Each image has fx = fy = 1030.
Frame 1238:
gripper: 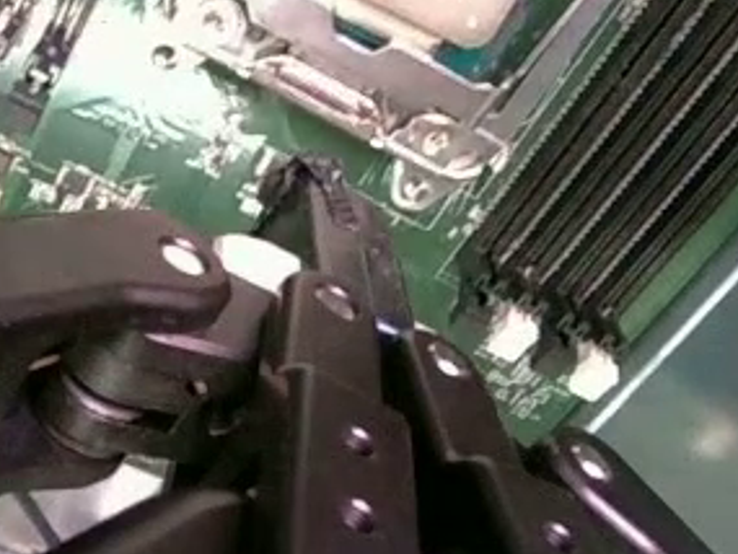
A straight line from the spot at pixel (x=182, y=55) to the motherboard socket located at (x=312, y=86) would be 1.0 inches long.
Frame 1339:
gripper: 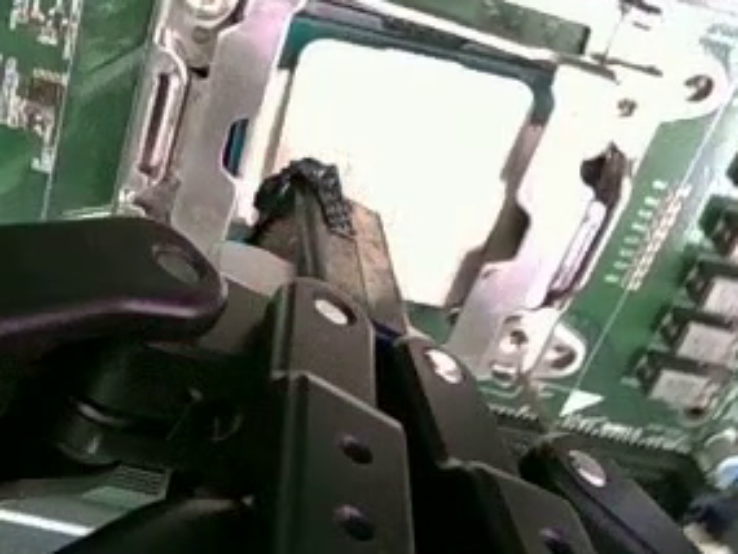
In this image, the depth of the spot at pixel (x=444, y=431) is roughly 4.5 inches.
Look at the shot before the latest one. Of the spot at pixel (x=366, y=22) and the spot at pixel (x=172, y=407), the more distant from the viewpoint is the spot at pixel (x=366, y=22).
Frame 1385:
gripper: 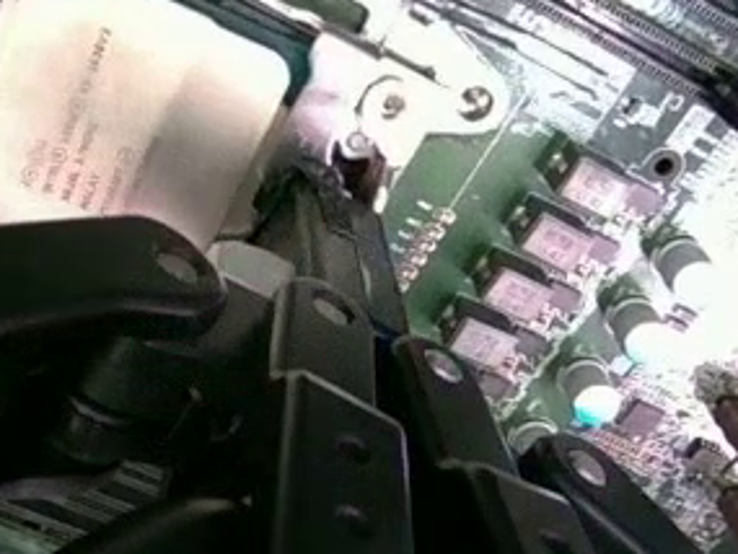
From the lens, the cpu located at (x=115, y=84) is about 5.7 inches away.
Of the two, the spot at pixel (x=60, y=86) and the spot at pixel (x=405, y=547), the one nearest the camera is the spot at pixel (x=405, y=547).
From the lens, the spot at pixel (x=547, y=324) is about 7.1 inches away.
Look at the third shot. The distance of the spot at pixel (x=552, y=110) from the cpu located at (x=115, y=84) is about 2.6 inches.
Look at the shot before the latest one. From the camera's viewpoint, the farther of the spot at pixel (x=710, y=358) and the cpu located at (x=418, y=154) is the spot at pixel (x=710, y=358).
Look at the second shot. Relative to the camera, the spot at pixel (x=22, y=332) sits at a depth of 3.6 inches.
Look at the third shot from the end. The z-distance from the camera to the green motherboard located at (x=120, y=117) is 7.8 inches.
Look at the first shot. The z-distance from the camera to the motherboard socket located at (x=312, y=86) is 7.6 inches.
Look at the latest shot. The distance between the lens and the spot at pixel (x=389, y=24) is 5.9 inches.
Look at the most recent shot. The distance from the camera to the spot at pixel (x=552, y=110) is 6.3 inches.
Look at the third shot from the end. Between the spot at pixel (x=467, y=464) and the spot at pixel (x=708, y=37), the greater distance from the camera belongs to the spot at pixel (x=708, y=37).
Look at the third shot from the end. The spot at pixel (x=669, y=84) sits 8.0 inches from the camera.
